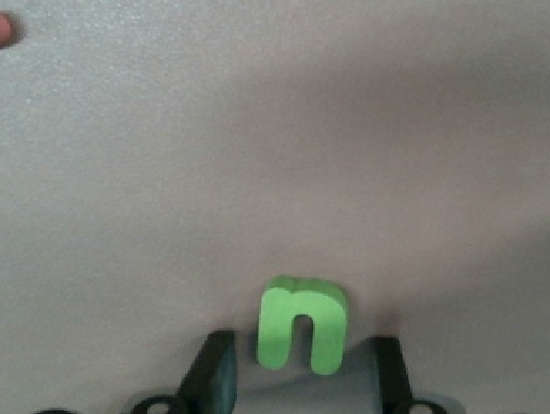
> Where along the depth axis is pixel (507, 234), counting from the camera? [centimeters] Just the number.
14.3
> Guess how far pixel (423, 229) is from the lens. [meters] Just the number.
0.146
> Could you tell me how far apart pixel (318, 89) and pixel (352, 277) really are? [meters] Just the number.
0.052
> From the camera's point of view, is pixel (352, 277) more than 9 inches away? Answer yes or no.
no
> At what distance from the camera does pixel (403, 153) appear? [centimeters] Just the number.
14.1
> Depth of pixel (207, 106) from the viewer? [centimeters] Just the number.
14.4
